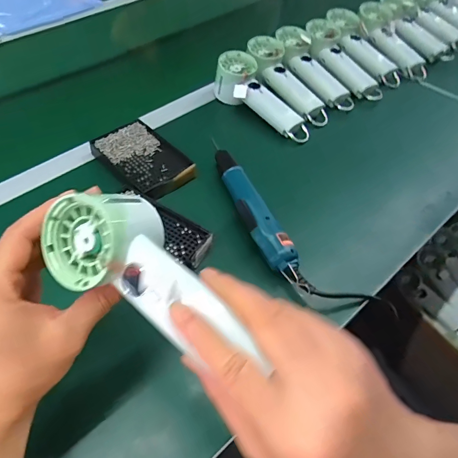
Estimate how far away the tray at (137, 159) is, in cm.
53.5
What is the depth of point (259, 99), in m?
0.580
